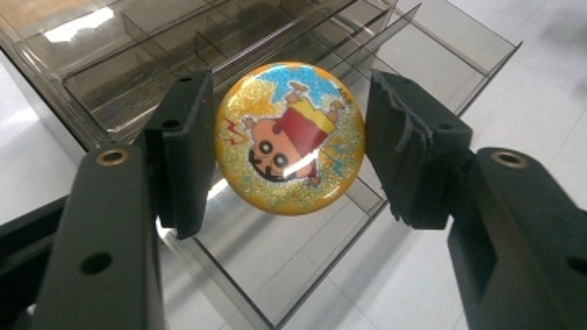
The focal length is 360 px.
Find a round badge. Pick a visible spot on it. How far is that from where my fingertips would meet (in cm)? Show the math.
Where the fingertips would meet: at (283, 117), depth ≈ 10.8 cm
Round badge: at (289, 122), depth ≈ 9.3 cm
Ahead = object depth − fingertip depth = 9.3 − 10.8 = -1.5 cm
Right of the fingertips ≈ 0.1 cm
Down from the fingertips ≈ 0.2 cm
Total distance = √(ahead² + right² + down²) = √((-1.5)² + 0.1² + 0.2²) = 1.5 cm
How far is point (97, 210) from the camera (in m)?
0.061
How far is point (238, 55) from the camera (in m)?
0.167
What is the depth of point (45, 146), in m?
0.244
